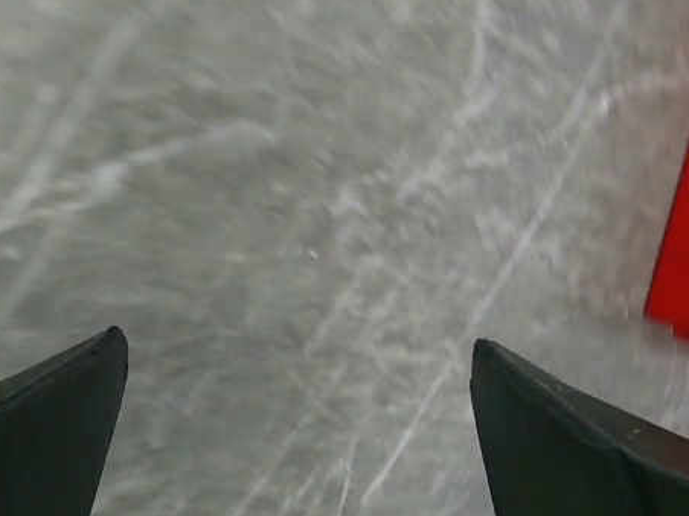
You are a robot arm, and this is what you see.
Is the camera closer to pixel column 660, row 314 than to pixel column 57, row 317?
no
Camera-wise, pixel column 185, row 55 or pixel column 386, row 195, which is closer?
pixel column 185, row 55
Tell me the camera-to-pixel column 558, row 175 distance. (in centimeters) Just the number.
46.0
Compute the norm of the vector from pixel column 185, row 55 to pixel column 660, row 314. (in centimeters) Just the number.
45.5
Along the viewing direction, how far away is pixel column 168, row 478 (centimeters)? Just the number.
31.6
